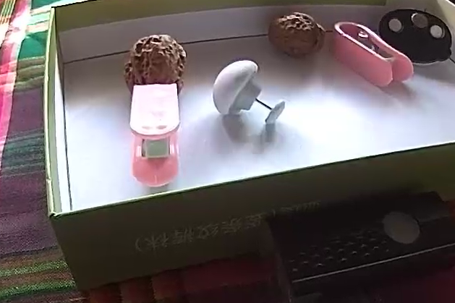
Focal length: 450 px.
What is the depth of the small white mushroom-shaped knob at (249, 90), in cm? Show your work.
Physical size: about 2.0 cm
Edges: (245, 109), (255, 63)
Size in the image = sqrt((255 - 245)^2 + (109 - 63)^2) = 47 px
Distance = focal length * physical size / size in the image = 450 * 2.0 / 47 = 19.1 cm
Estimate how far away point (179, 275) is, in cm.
14.2
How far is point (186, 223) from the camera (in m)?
0.12
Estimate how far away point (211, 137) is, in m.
0.18
